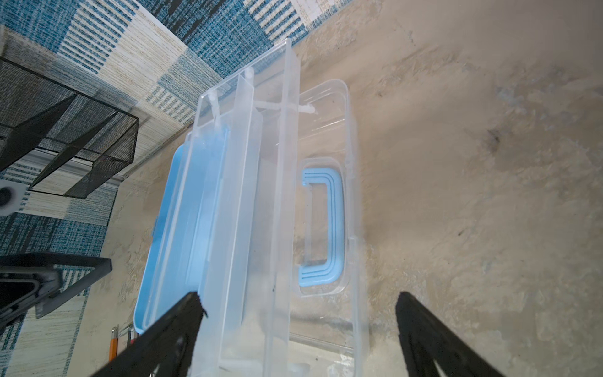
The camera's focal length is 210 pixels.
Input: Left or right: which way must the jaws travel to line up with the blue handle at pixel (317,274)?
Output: right
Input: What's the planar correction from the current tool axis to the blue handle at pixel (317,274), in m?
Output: right 0.023 metres, down 0.099 metres
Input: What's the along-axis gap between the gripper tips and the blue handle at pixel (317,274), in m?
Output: 0.107 metres
